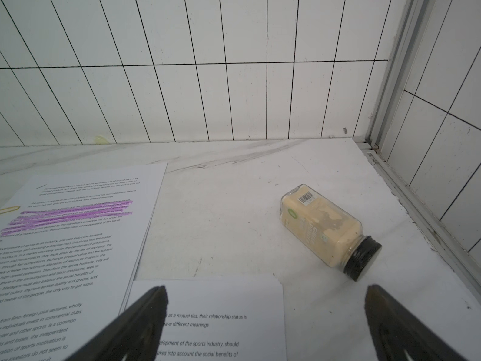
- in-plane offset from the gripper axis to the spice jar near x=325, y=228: right 0.059m, down 0.039m
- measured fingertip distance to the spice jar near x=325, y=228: 0.121m
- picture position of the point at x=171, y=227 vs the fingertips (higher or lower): higher
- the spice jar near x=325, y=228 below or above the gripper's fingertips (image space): above
